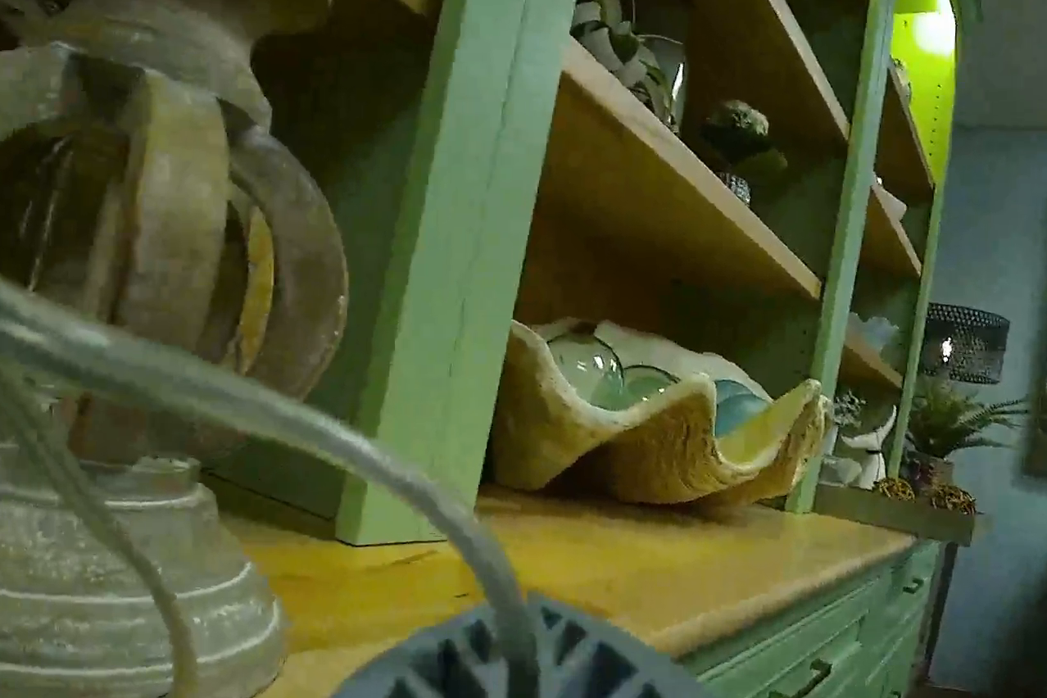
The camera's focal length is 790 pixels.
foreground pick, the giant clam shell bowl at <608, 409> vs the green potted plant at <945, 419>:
giant clam shell bowl
